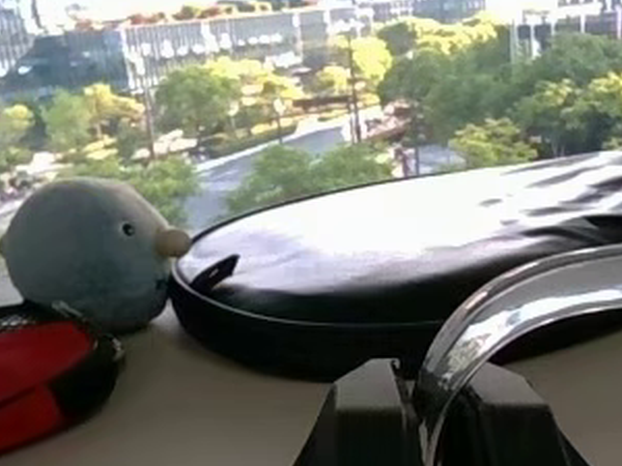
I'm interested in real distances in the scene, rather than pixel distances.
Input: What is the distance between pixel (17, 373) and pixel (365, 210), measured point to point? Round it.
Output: Roughly 20 cm in a straight line.
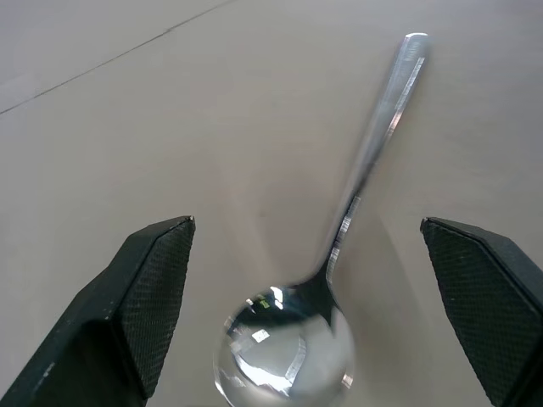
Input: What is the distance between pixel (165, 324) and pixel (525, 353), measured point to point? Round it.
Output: Roughly 7 cm in a straight line.
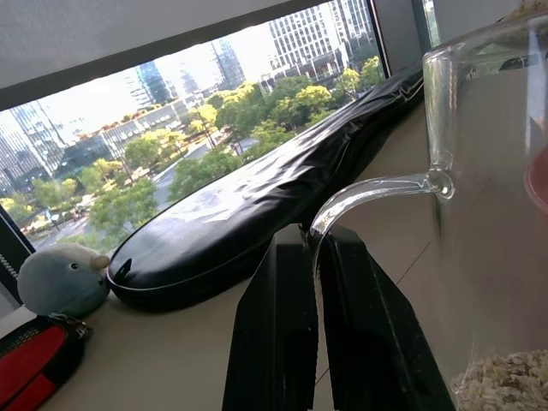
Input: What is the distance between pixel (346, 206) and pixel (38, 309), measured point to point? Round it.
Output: Roughly 42 cm in a straight line.
